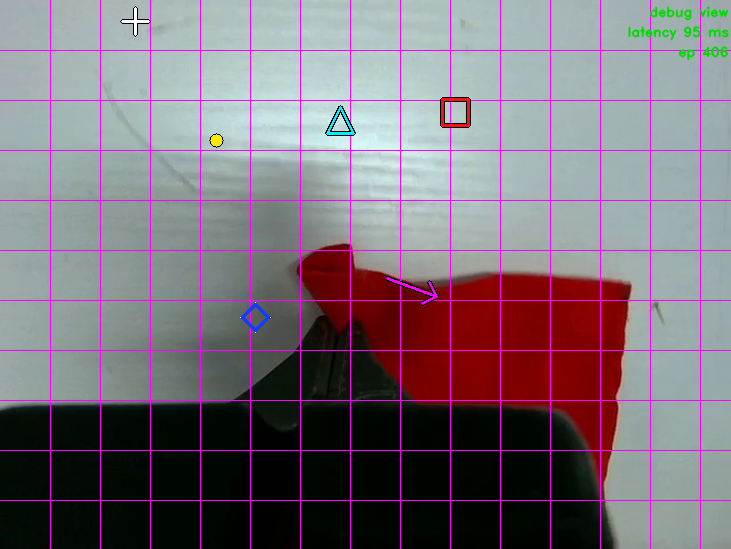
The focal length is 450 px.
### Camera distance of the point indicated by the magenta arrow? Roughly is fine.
Around 15 centimeters

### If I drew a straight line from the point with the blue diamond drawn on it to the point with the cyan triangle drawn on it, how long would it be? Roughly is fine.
Around 7 centimeters

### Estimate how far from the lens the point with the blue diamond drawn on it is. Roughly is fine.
Around 14 centimeters

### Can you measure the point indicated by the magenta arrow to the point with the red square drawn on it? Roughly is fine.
Around 6 centimeters

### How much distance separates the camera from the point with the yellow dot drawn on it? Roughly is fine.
Around 13 centimeters

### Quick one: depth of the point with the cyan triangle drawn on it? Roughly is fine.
Around 13 centimeters

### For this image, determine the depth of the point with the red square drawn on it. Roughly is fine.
Around 14 centimeters

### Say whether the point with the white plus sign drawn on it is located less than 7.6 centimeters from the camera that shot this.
No

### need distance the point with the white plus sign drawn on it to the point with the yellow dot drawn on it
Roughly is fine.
Around 4 centimeters

